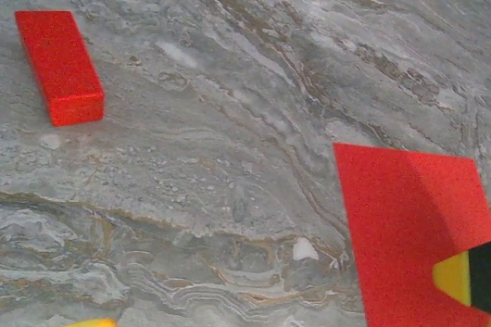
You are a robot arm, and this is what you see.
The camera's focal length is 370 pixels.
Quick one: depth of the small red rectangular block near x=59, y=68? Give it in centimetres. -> about 20.6 cm
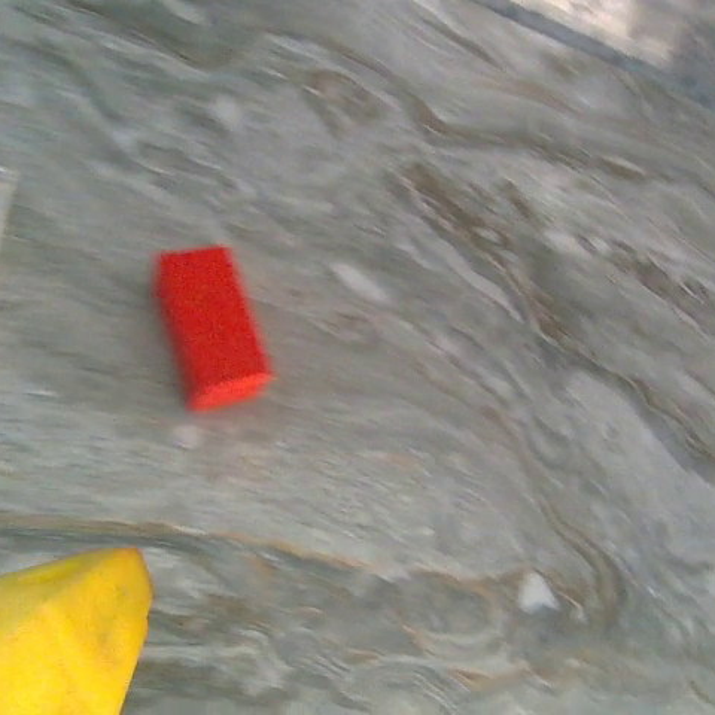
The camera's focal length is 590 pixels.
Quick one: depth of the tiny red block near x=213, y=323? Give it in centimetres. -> about 23.0 cm
